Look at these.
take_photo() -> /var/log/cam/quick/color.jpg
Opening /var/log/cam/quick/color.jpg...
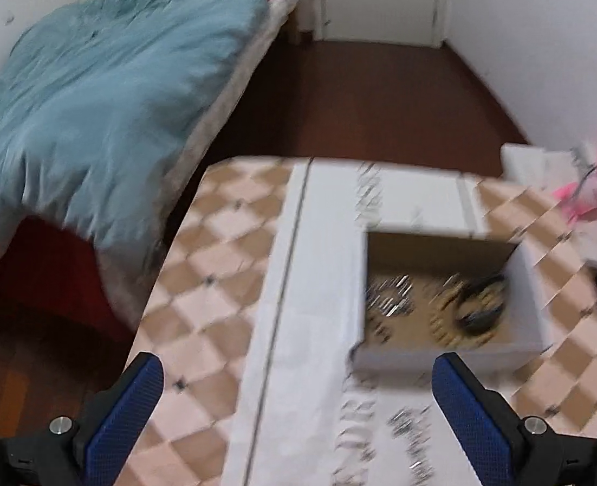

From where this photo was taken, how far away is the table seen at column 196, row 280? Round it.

36 cm

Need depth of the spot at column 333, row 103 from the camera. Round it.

144 cm

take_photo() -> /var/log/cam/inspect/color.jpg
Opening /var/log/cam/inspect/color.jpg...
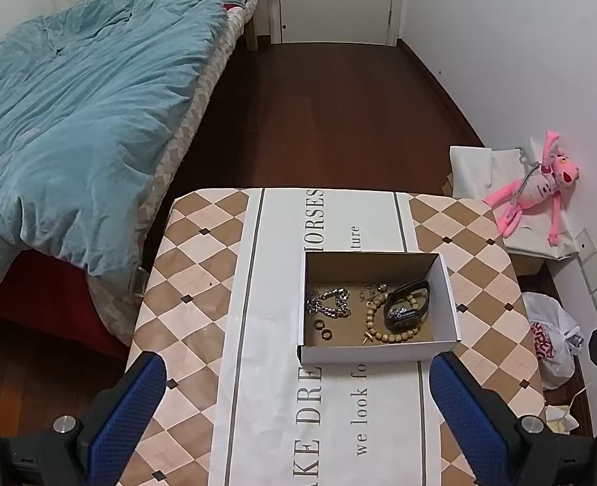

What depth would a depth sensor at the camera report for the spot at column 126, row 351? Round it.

60 cm

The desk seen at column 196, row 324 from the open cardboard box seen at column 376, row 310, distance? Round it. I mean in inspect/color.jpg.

24 cm

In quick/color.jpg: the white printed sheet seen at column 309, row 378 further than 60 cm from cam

No

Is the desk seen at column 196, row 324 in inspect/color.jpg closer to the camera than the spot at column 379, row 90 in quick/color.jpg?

Yes

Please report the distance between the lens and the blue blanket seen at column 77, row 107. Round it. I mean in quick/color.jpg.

36 cm

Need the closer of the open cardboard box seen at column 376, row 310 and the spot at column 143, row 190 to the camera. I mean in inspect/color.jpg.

The open cardboard box seen at column 376, row 310

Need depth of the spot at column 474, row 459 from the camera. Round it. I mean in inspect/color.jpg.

7 cm

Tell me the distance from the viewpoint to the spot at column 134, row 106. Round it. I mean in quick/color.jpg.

39 cm

